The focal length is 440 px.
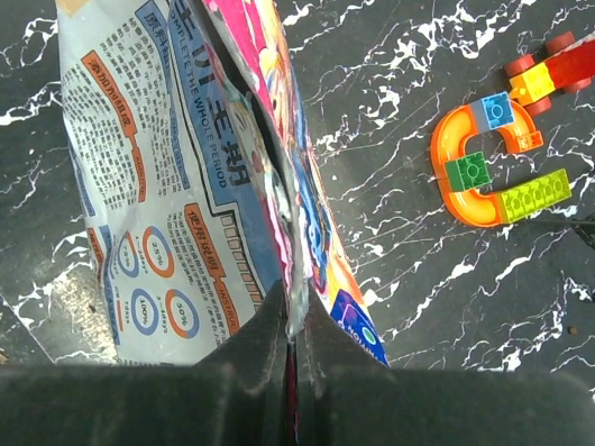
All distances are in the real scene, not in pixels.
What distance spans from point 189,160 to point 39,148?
0.242 metres

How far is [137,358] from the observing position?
9.32 inches

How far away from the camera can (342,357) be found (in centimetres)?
8.3

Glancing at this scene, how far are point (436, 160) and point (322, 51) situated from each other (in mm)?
155

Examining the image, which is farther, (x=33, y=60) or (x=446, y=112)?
(x=446, y=112)

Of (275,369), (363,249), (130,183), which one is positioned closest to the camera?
(275,369)

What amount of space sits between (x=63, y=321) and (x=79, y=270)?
0.043 metres

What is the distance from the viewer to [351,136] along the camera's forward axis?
1.405 ft

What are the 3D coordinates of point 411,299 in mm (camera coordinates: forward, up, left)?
(444, -77, -115)

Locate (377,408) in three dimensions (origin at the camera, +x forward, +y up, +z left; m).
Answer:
(0.031, -0.013, -0.006)

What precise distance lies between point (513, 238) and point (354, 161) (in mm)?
205

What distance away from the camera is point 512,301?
1.573 feet

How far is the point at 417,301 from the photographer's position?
44.6cm

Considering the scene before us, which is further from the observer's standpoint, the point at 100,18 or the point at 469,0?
the point at 469,0

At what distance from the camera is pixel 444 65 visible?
45.9cm

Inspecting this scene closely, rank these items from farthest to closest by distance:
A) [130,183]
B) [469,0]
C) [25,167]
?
[469,0] → [25,167] → [130,183]

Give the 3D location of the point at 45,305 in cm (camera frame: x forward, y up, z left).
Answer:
(35.0, -6.6, 20.3)

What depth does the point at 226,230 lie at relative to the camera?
17.2 centimetres

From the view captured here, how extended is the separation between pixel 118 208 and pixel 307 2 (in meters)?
0.294

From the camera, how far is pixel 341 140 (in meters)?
0.425

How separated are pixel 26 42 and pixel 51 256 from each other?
0.172 meters

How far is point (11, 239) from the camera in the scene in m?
0.345

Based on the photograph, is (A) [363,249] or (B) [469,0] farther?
(B) [469,0]
